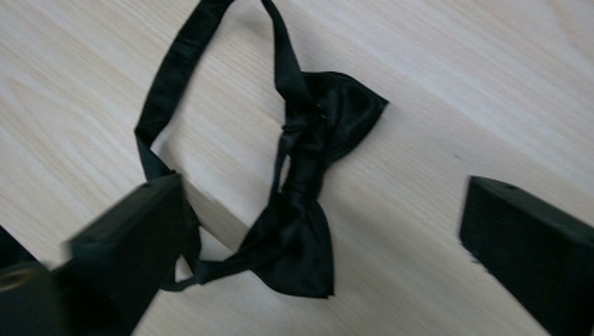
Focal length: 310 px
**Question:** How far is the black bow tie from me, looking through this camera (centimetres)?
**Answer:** 13.5 centimetres.

